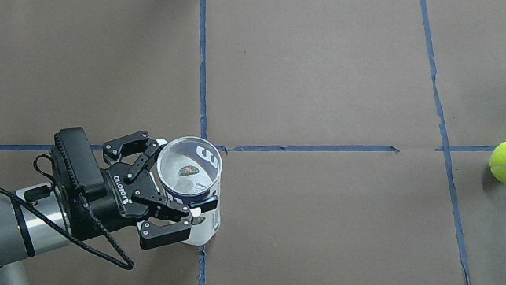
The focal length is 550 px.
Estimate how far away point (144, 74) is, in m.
0.943
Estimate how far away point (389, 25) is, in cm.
98.6
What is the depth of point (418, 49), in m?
0.974
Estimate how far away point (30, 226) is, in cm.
57.6
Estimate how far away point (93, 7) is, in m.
0.993
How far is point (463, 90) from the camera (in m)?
0.936
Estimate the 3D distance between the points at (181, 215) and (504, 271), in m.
0.518
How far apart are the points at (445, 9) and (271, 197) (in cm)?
49.0
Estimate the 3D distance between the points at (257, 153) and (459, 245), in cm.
34.3
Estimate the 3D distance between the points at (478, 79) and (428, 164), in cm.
19.1
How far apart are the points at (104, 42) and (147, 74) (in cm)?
10.7
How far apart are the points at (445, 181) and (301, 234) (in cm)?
25.0
